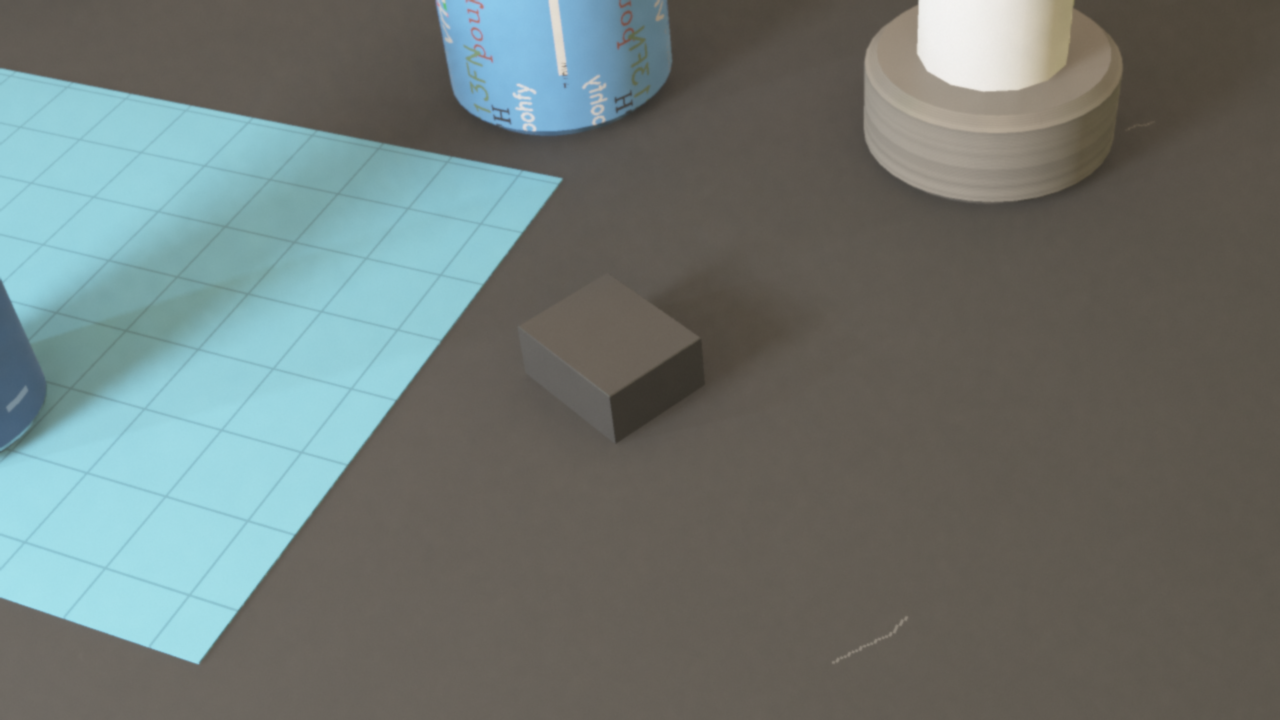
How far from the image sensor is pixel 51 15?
68.8 centimetres

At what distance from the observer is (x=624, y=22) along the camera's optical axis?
0.565m

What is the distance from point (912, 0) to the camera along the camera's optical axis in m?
0.639

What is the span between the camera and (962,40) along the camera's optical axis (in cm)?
52.0

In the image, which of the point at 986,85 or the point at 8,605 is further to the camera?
the point at 986,85

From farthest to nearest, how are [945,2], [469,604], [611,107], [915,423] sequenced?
[611,107]
[945,2]
[915,423]
[469,604]

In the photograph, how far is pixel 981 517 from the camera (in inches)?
17.40

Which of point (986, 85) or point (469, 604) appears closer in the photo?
point (469, 604)

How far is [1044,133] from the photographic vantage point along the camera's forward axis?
1.703 ft

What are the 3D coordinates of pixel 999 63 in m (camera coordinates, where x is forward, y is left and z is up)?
(0.521, -0.114, 0.094)

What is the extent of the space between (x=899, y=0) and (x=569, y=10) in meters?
0.155

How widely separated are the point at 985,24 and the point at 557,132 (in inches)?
6.21

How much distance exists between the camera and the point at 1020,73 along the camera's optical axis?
523 millimetres

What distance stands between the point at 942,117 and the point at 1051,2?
48 mm

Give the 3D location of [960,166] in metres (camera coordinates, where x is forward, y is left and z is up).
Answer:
(0.530, -0.103, 0.062)

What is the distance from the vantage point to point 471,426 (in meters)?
0.484

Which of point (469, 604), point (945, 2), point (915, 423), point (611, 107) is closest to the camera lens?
point (469, 604)

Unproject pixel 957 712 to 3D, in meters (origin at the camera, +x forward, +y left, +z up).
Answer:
(0.397, -0.077, -0.085)

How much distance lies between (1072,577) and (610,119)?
0.247 meters

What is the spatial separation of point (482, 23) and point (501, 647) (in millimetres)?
234

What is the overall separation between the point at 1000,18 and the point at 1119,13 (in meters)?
0.132

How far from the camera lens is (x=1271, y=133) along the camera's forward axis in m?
0.557
